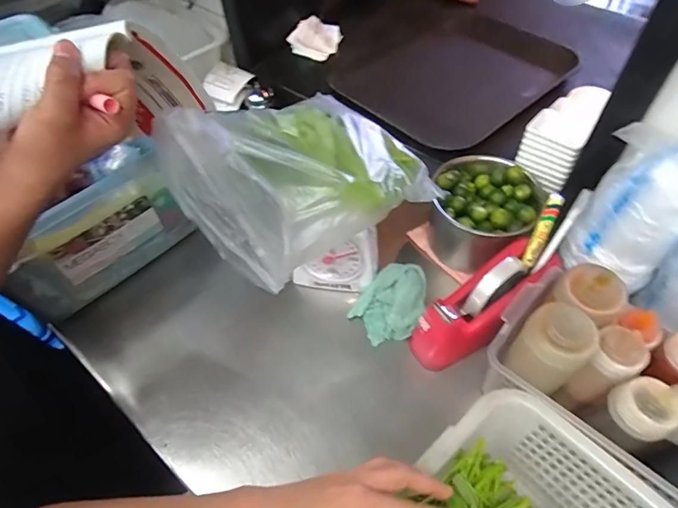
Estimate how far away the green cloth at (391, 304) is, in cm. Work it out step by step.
Edge pixels: (423, 270), (366, 336)
Physical size ≈ 12.3 cm
Size in pixels = √((423 - 366)² + (336 - 270)²) = 87 px
Focal length ≈ 430 px
Depth = focal length · physical size / size in pixels = 430 · 12.3 / 87 = 60.8 cm
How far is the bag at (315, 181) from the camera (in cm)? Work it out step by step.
Edge pixels: (220, 257), (406, 147)
Physical size ≈ 22.9 cm
Size in pixels = √((406 - 220)² + (257 - 147)²) = 216 px
Depth = focal length · physical size / size in pixels = 430 · 22.9 / 216 = 45.6 cm
